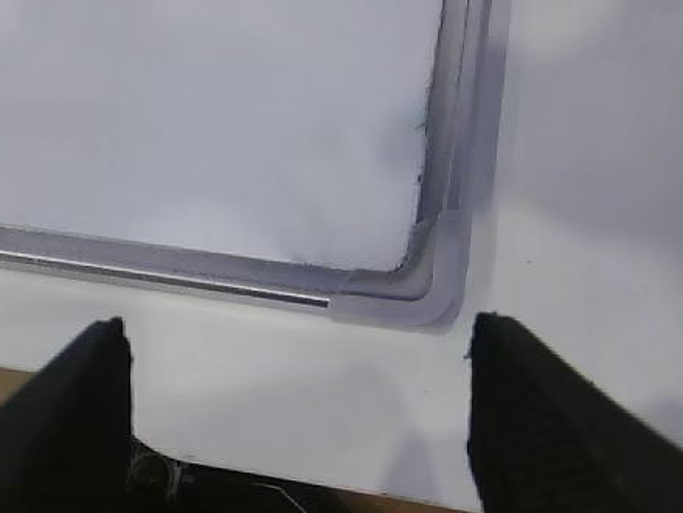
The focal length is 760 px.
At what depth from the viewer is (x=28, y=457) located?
81 mm

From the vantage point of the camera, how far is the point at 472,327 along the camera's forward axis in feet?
1.012

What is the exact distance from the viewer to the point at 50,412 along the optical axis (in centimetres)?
8.9

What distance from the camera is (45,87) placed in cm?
35.1

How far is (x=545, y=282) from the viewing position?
0.310 meters

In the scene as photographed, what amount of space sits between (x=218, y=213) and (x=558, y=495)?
9.88 inches

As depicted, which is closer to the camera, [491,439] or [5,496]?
[5,496]

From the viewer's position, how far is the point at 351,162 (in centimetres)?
32.0

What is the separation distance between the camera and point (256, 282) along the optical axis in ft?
1.005

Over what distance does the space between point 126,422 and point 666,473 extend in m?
0.076

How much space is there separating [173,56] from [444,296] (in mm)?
168

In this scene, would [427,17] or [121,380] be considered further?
[427,17]

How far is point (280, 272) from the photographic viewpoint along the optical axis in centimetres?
30.8

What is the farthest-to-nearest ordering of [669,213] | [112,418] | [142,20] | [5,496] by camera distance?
[142,20]
[669,213]
[112,418]
[5,496]

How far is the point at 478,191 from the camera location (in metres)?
0.323

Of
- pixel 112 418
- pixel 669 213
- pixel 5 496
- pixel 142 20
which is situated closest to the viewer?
pixel 5 496

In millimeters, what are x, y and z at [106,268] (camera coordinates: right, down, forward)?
(-99, 5, 316)

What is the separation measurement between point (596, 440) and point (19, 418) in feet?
0.211

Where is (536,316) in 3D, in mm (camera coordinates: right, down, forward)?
(76, 23, 307)

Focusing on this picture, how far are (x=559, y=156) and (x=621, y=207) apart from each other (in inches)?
1.26

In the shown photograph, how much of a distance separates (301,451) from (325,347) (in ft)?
0.135

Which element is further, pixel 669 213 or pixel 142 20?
pixel 142 20

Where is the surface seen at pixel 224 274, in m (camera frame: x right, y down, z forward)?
(-0.048, 0.007, 0.310)
